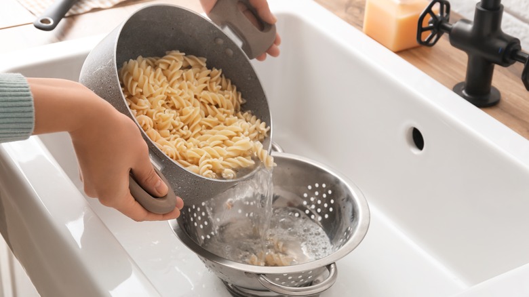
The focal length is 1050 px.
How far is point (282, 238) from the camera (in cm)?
144.5
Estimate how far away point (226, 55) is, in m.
1.34
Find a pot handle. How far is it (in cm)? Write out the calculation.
Pixel: (152, 200)
Endpoints: (129, 184), (175, 207)
Span in the image = sqrt((175 - 129)**2 + (207 - 184)**2) = 51 px
Actual span ~ 5.5 cm
Distance = focal length * actual span / span in the image = 1050 * 5.5 / 51 = 113.2 cm
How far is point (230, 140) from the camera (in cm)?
126.4
